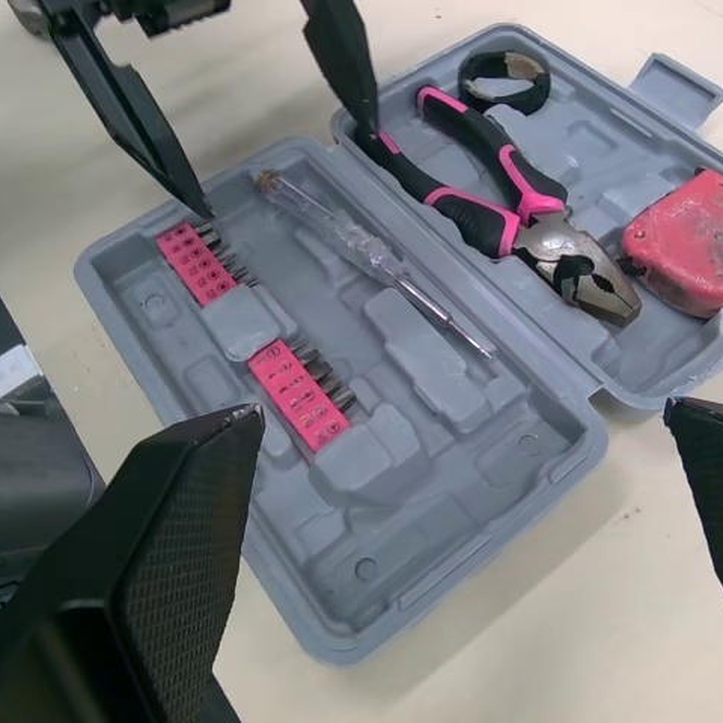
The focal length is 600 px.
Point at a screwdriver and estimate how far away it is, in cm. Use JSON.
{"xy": [360, 247], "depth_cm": 24.8}
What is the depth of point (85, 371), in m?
0.241
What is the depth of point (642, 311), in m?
0.232
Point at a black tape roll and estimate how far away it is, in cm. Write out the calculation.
Pixel: (503, 64)
Opposite edges: (460, 82), (550, 82)
Apparent span = 550 − 460 = 90 px
Physical span ≈ 4.4 cm
Distance = focal length × physical span / apparent span = 600 × 4.4 / 90 = 29.3 cm
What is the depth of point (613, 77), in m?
0.313
